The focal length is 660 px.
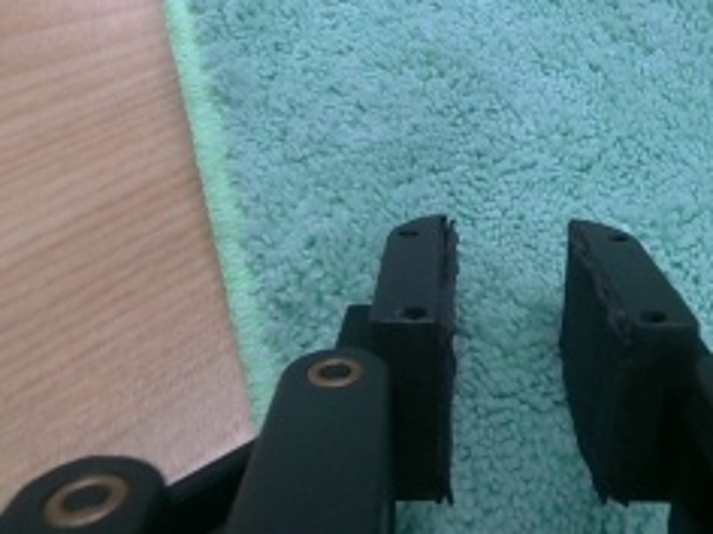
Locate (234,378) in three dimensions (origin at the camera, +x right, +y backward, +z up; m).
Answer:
(-0.019, -0.109, -0.018)

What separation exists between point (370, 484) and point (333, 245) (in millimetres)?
53

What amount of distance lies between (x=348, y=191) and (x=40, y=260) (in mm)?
54

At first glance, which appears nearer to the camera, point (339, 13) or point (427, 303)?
point (427, 303)

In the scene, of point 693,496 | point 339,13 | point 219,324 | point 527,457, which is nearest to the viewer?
point 693,496

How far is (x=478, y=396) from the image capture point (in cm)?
9.3

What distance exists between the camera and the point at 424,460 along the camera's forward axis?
77 millimetres

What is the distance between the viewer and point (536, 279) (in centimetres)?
10.1

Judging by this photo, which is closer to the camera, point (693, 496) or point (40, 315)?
point (693, 496)

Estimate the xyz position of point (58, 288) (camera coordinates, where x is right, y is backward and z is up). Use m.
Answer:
(-0.049, -0.119, -0.004)

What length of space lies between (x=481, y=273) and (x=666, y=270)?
0.031m

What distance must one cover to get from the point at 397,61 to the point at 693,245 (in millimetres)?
65

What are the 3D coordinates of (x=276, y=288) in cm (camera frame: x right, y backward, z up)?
(-1.2, -10.3, -0.3)

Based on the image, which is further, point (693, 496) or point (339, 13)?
point (339, 13)

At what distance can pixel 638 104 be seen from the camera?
0.124 meters

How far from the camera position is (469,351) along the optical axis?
9.6 centimetres

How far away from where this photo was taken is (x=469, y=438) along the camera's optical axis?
9.0 centimetres

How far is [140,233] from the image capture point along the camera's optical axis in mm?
123

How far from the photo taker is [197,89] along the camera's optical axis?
0.414 ft

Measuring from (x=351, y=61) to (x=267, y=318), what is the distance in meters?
0.054

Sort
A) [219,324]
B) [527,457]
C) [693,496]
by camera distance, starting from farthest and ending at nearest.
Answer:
[219,324] → [527,457] → [693,496]

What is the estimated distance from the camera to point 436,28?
0.133 m
